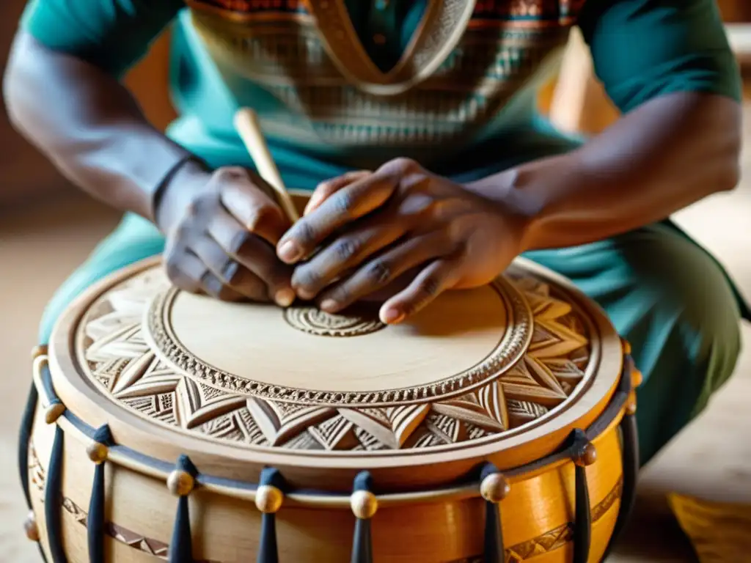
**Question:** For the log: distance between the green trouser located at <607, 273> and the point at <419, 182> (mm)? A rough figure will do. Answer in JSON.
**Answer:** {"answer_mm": 272}

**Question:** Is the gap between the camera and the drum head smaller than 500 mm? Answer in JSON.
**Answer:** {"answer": false}

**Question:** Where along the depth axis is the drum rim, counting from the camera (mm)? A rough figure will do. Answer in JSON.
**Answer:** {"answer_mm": 744}

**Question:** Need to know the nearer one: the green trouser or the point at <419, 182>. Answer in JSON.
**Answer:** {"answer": "point at <419, 182>"}

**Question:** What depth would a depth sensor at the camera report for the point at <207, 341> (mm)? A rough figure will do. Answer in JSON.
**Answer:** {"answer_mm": 852}

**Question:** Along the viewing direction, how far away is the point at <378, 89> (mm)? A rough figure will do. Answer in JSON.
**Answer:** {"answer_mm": 1121}

